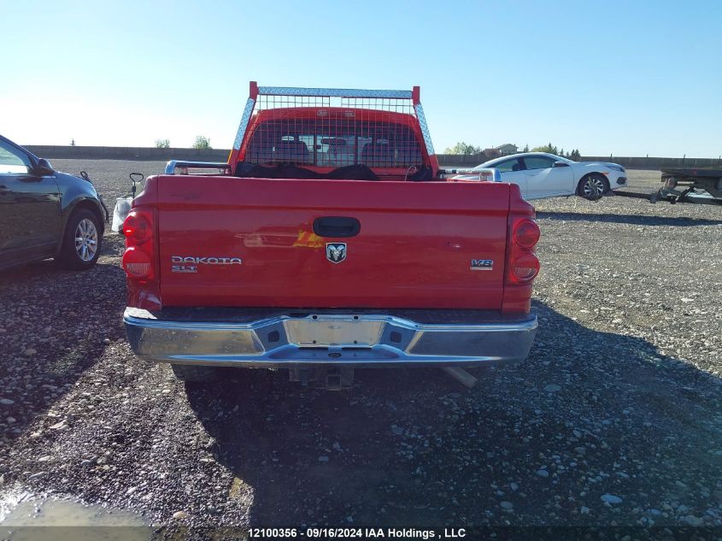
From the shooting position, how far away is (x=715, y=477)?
2.90 m

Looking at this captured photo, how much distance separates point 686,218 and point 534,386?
11.6 metres

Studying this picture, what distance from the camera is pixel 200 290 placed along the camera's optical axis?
297 centimetres

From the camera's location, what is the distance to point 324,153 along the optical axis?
5.39 meters

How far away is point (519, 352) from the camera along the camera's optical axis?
3.04m

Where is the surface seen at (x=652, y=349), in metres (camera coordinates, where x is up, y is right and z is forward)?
(-0.68, 2.50, 4.70)

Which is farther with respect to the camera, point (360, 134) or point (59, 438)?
point (360, 134)

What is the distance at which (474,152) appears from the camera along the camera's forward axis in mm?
44156

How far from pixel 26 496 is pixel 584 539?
2.62m

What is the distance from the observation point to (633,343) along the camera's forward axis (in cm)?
486

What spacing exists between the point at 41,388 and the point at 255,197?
84.8 inches

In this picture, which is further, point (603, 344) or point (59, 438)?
point (603, 344)

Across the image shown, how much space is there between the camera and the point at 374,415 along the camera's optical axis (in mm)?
3533

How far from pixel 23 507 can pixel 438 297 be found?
2289 millimetres

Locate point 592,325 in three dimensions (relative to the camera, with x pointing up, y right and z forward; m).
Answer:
(-0.53, 2.25, 5.34)

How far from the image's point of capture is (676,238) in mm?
10516

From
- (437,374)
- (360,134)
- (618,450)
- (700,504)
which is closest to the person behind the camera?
(700,504)

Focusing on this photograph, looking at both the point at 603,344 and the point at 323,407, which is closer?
the point at 323,407

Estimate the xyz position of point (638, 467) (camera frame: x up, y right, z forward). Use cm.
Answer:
(-107, 151, 298)

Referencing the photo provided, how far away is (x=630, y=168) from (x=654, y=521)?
130ft

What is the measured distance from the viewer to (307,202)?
2893mm

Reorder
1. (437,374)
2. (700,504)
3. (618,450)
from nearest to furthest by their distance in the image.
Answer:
(700,504)
(618,450)
(437,374)

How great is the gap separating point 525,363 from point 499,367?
21 centimetres
